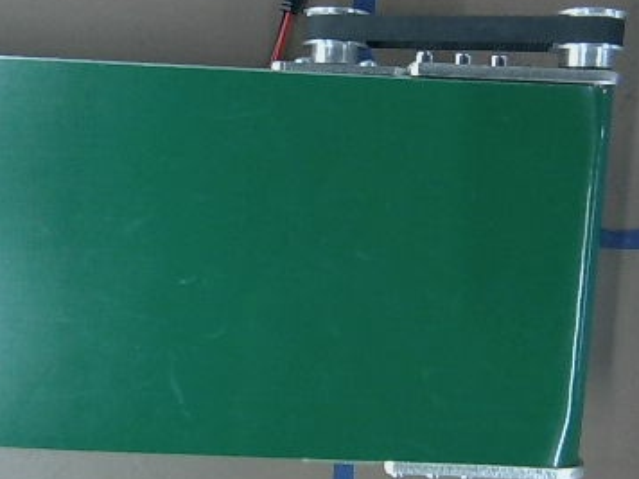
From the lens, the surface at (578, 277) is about 0.327 m away.
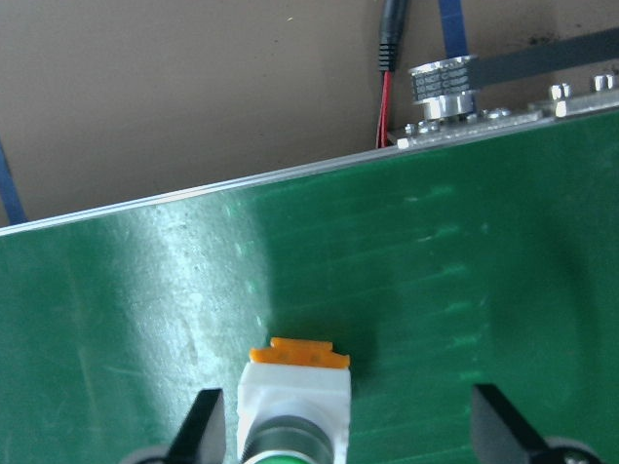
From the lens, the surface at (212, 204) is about 0.167 m away.
